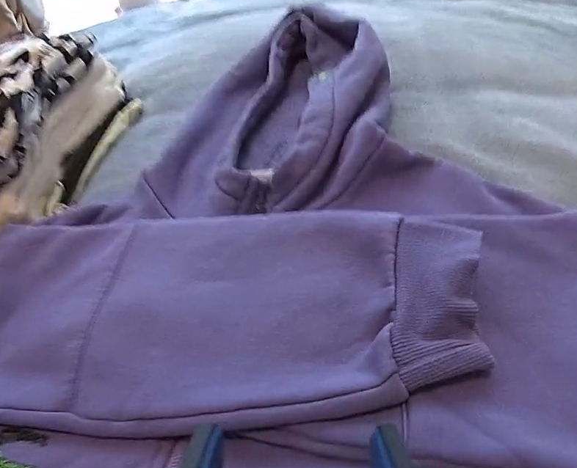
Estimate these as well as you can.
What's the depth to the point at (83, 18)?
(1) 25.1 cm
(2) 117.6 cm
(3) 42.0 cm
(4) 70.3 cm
2

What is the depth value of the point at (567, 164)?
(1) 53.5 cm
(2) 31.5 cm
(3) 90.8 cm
2

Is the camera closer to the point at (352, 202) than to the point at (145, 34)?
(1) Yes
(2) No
1

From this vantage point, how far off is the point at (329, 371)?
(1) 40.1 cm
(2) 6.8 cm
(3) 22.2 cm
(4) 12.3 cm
3

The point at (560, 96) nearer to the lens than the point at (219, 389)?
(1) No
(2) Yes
1

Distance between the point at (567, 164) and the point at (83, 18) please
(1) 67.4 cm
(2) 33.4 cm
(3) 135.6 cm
3

